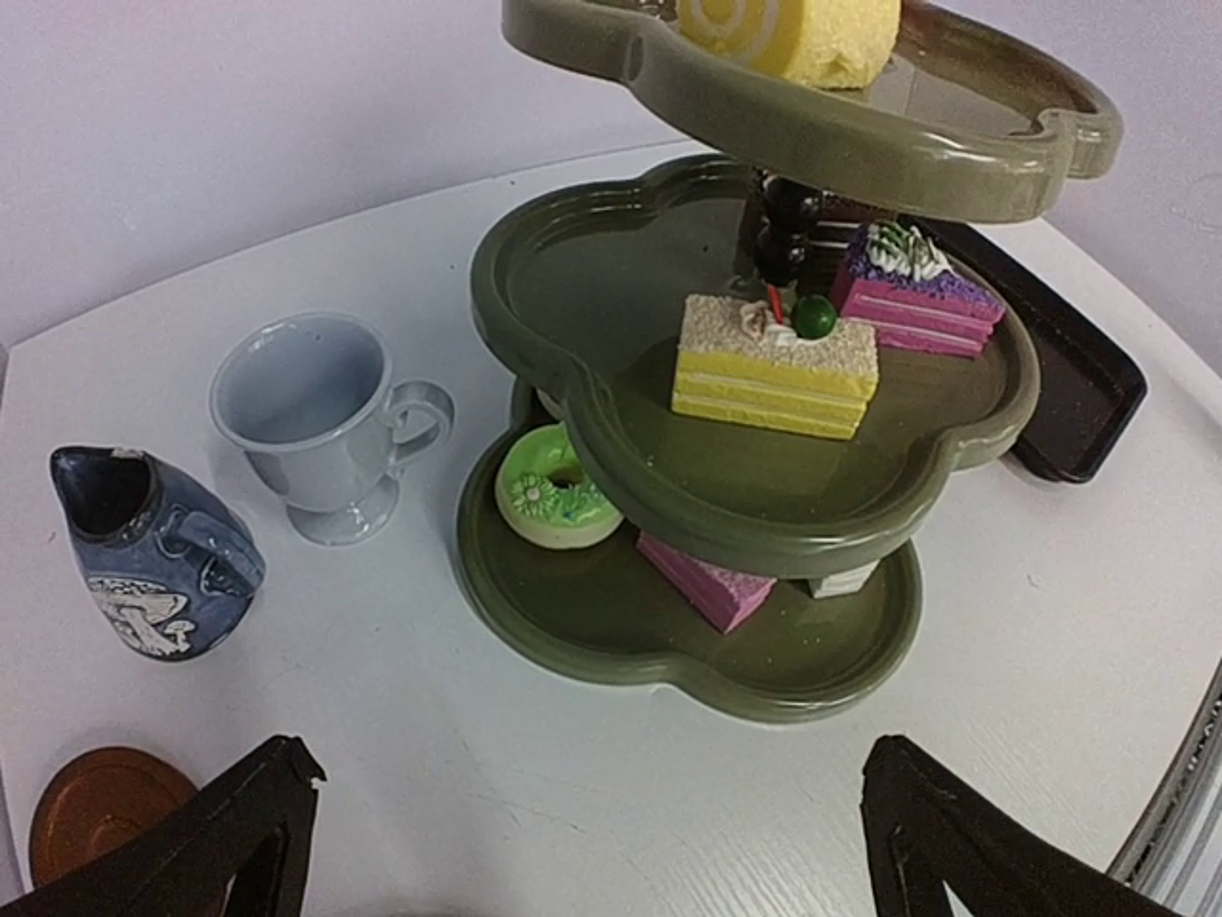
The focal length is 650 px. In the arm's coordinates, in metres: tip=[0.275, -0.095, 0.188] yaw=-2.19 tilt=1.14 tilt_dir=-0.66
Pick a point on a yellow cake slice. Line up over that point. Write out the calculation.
Yellow cake slice: at (745, 371)
Going straight down, the gripper lands at: (557, 859)
Gap right in the picture ~ 0.051 m
Gap up in the picture ~ 0.127 m
Picture right, in the arm's axes = (cos(yaw), sin(yaw)) = (cos(-2.19), sin(-2.19)) = (-0.580, -0.814)
Picture up, in the arm's axes = (-sin(yaw), cos(yaw)) = (0.814, -0.580)
Move = gap right * picture right + gap up * picture up = 0.051 * (-0.580, -0.814) + 0.127 * (0.814, -0.580) = (0.074, -0.115) m
Target = tip + move = (0.275, -0.095) + (0.074, -0.115) = (0.349, -0.210) m
Length of the move = sqrt(0.074**2 + (-0.115)**2) = 0.137 m
Lined up already (within 0.02 m)? 0.137 >= 0.02, so no
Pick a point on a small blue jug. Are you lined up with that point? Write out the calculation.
Small blue jug: at (172, 564)
Going straight down, the gripper lands at: (557, 859)
Gap right in the picture ~ -0.176 m
Gap up in the picture ~ 0.098 m
Picture right, in the arm's axes = (cos(yaw), sin(yaw)) = (cos(-2.19), sin(-2.19)) = (-0.580, -0.814)
Picture up, in the arm's axes = (-sin(yaw), cos(yaw)) = (0.814, -0.580)
Move = gap right * picture right + gap up * picture up = -0.176 * (-0.580, -0.814) + 0.098 * (0.814, -0.580) = (0.182, 0.086) m
Target = tip + move = (0.275, -0.095) + (0.182, 0.086) = (0.457, -0.009) m
Length of the move = sqrt(0.182**2 + 0.086**2) = 0.201 m
Lined up (within 0.02 m)? 0.201 >= 0.02, so no
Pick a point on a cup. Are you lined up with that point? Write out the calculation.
Cup: at (308, 400)
Going straight down, the gripper lands at: (557, 859)
Gap right in the picture ~ -0.137 m
Gap up in the picture ~ 0.203 m
Picture right, in the arm's axes = (cos(yaw), sin(yaw)) = (cos(-2.19), sin(-2.19)) = (-0.580, -0.814)
Picture up, in the arm's axes = (-sin(yaw), cos(yaw)) = (0.814, -0.580)
Move = gap right * picture right + gap up * picture up = -0.137 * (-0.580, -0.814) + 0.203 * (0.814, -0.580) = (0.245, -0.006) m
Target = tip + move = (0.275, -0.095) + (0.245, -0.006) = (0.520, -0.101) m
Length of the move = sqrt(0.245**2 + (-0.006)**2) = 0.245 m
Lined up (within 0.02 m)? 0.245 >= 0.02, so no
